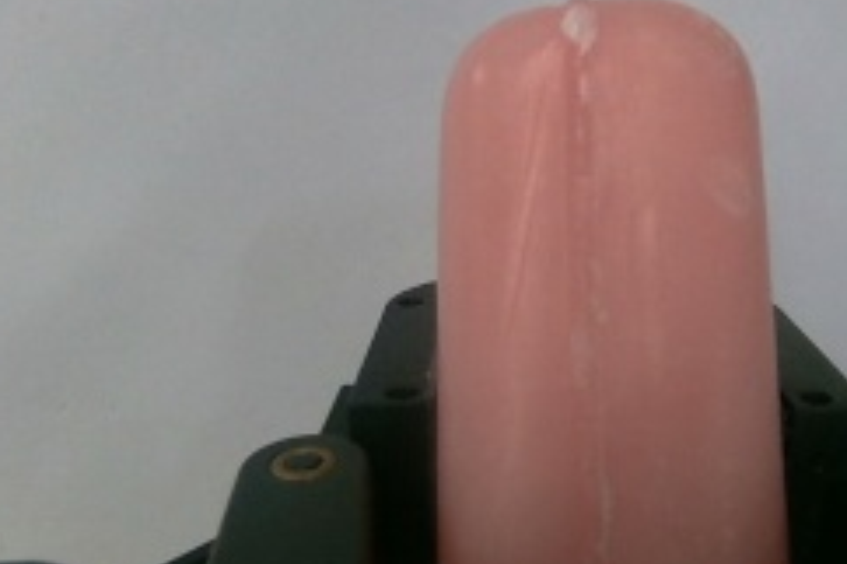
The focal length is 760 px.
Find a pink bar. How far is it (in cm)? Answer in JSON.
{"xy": [614, 506], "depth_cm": 6.8}
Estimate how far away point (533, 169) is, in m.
0.074
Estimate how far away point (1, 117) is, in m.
0.122
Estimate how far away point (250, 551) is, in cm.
6.4
